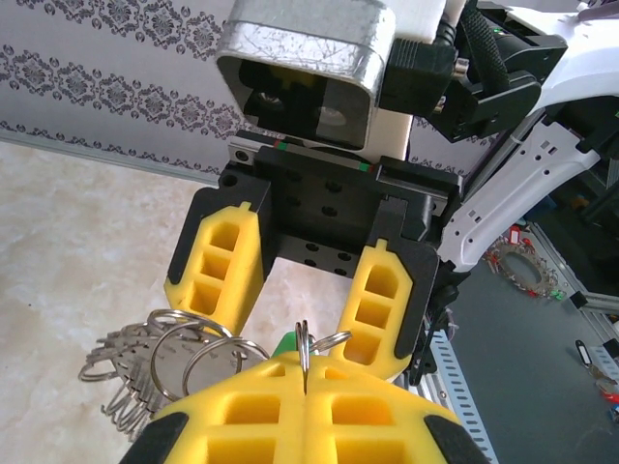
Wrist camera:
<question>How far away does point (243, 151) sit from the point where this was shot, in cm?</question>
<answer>15.7</answer>
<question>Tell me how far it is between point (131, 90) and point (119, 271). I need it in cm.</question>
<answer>32.0</answer>
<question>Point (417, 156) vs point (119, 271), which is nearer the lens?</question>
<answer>point (119, 271)</answer>
